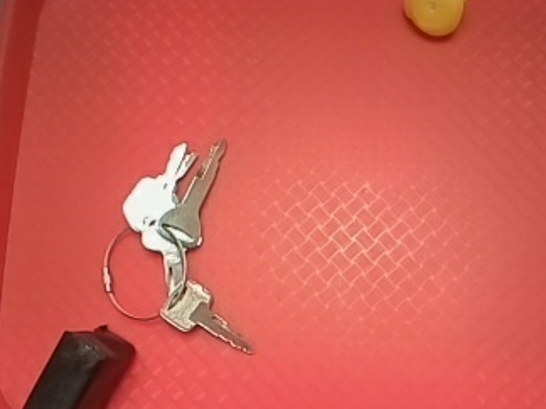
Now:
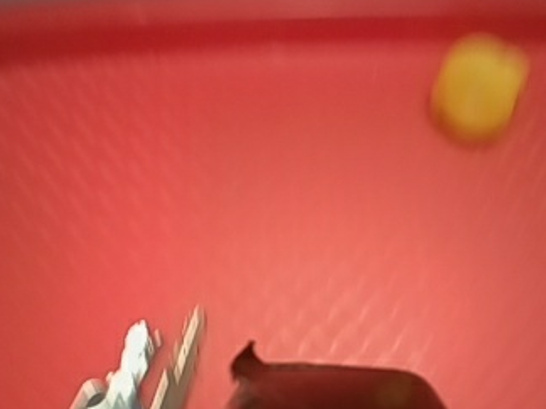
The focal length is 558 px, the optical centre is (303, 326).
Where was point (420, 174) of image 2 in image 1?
[392, 57]
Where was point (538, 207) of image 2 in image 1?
[477, 88]
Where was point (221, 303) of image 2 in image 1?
[239, 136]
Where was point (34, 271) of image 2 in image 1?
[112, 106]
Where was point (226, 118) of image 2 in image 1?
[256, 8]
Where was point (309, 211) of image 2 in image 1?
[308, 77]
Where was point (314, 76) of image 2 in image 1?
out of view
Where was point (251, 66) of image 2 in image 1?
out of view
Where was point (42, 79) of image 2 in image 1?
out of view
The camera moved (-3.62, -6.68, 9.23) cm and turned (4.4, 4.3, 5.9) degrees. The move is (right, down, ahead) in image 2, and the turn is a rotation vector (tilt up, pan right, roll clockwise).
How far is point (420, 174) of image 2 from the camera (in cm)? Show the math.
Same point in image 1: (392, 57)
Lens distortion: small
Corrected for the turn = (392, 57) rotated by (-4.4, -4.3, -5.9) degrees = (323, 104)
Disparity in x = 323 - 420 = -97 px
Pixels from centre = 323 - 303 = 20 px
Depth = (focal length × move right - pixels from centre × move ahead) / disparity = (558 × (-3.62) - 20 × 9.23) / (-97) = (-2019.96 - 184.6) / (-97) = -2204.56 / (-97) = 22.7 cm
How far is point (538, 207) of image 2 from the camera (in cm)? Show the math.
Same point in image 1: (477, 88)
Lens distortion: small
Corrected for the turn = (477, 88) rotated by (-4.4, -4.3, -5.9) degrees = (406, 127)
Disparity in x = 406 - 538 = -132 px
Pixels from centre = 406 - 303 = 103 px
Depth = (focal length × move right - pixels from centre × move ahead) / disparity = (558 × (-3.62) - 103 × 9.23) / (-132) = (-2019.96 - 950.69) / (-132) = -2970.65 / (-132) = 22.5 cm
